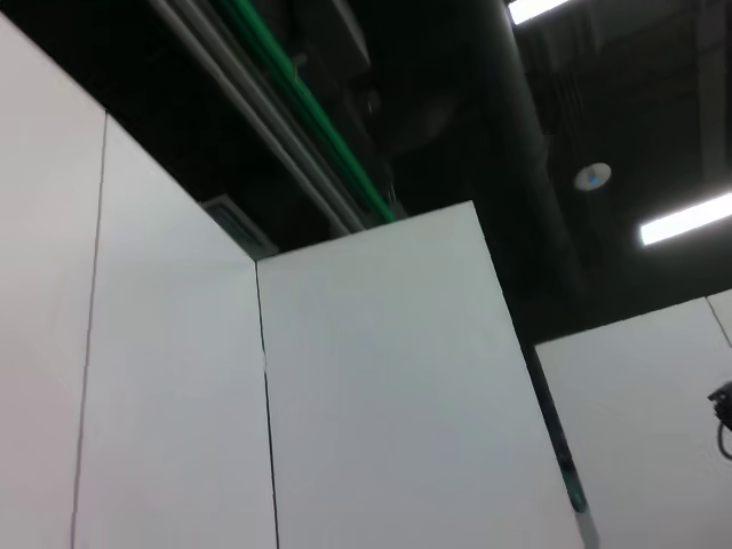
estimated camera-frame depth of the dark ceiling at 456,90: 3.54 m.
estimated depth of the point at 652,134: 4.21 m.
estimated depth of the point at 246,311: 1.12 m.
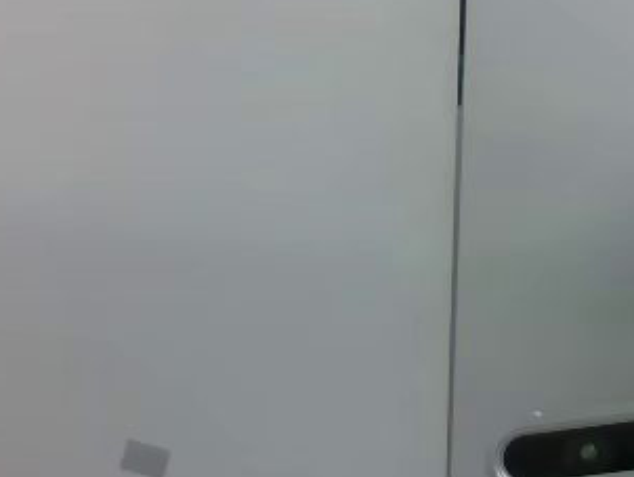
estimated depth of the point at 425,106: 0.91 m.
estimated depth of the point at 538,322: 1.47 m.
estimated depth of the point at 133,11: 0.90 m.
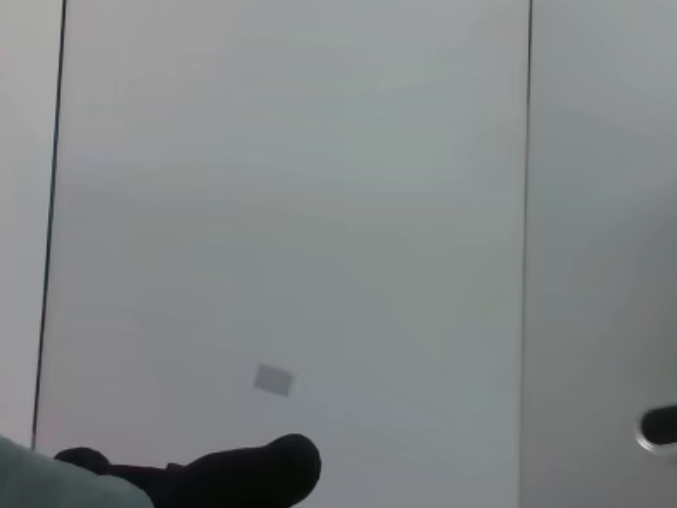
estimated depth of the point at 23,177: 0.87 m.
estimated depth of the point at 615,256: 1.46 m.
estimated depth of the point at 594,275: 1.46 m.
